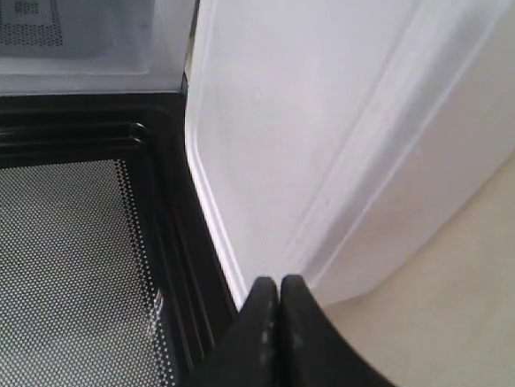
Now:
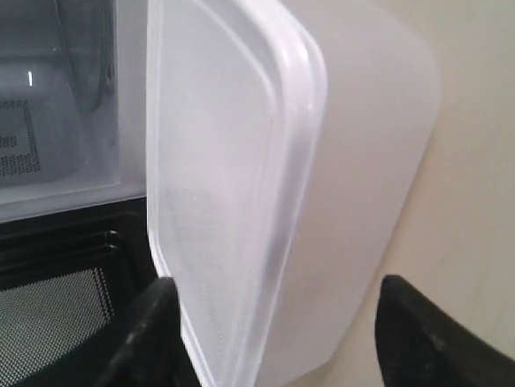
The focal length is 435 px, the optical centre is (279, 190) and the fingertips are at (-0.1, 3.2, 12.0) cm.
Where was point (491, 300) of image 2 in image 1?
out of view
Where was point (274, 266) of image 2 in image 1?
[372, 181]
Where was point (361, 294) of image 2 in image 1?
[428, 234]
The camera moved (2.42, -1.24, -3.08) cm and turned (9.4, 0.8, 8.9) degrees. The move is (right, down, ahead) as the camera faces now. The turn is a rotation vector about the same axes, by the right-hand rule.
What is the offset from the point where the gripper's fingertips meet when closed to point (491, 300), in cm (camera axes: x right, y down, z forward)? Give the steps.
In image 1: out of view, so can't triangulate
Depth by eye ≈ 14.0 cm
Right of the camera = (x - centre x) * depth / focal length = (491 - 279) * 14.0 / 435 = 6.8 cm
Down from the camera = (y - centre y) * depth / focal length = (300 - 190) * 14.0 / 435 = 3.5 cm
From the fingertips = (right, down, depth) - fingertips = (6.8, 3.5, 14.0) - (-0.1, 3.2, 12.0) = (6.9, 0.3, 2.0) cm
Between the fingers? no
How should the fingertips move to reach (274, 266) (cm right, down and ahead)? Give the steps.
In image 1: (372, 181)
Lens distortion: small
Without the rotation = (372, 181) rotated by (-9.4, -0.8, -8.9) degrees = (369, 238)
Shift in x = 369 - 274 = 95 px
Pixels from centre = 369 - 279 = 90 px
Depth = (focal length * move right - pixels from centre * move ahead) / shift = (435 * 2.42 - 90 * (-3.08)) / 95 = (1052.7 - (-277.2)) / 95 = 1329.9 / 95 = 14.0 cm
Right of the camera = (x - centre x) * depth / focal length = (274 - 279) * 14.0 / 435 = -0.2 cm
Down from the camera = (y - centre y) * depth / focal length = (266 - 190) * 14.0 / 435 = 2.4 cm
From the fingertips = (right, down, depth) - fingertips = (-0.2, 2.4, 14.0) - (-0.1, 3.2, 12.0) = (-0.1, -0.8, 2.0) cm
Between the fingers? no
